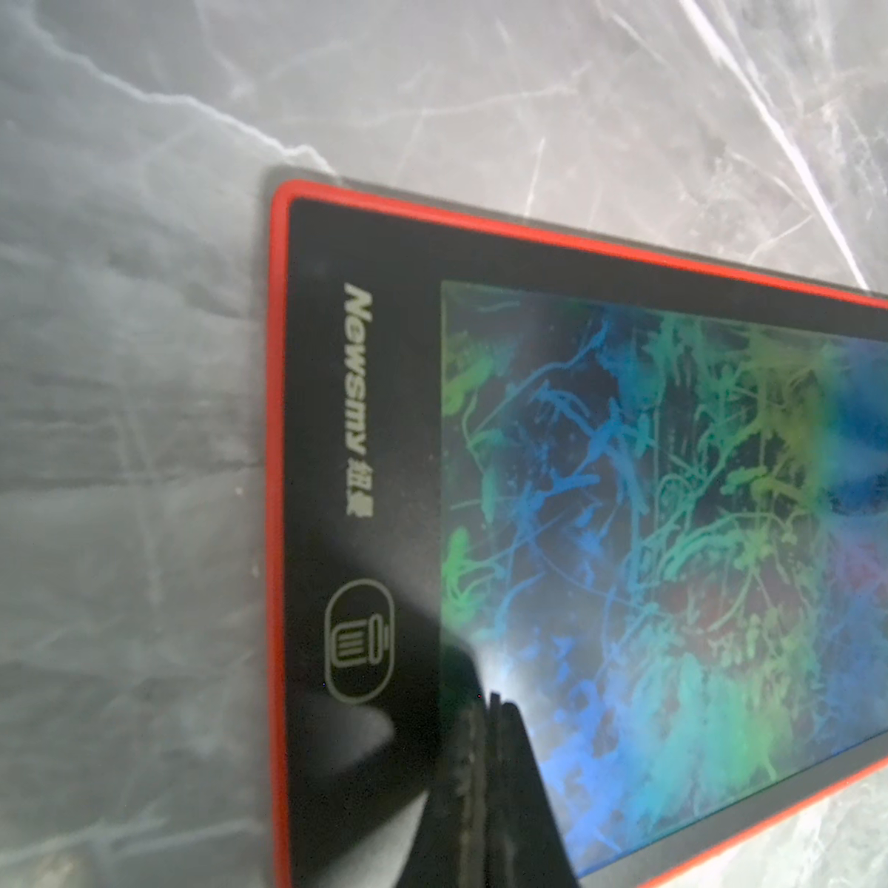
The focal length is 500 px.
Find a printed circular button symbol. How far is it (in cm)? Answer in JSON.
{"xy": [358, 670], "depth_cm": 8.7}
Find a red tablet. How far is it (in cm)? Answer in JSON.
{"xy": [610, 457], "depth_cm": 10.9}
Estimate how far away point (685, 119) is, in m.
0.116
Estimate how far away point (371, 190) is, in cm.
8.7
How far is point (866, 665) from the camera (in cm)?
15.8
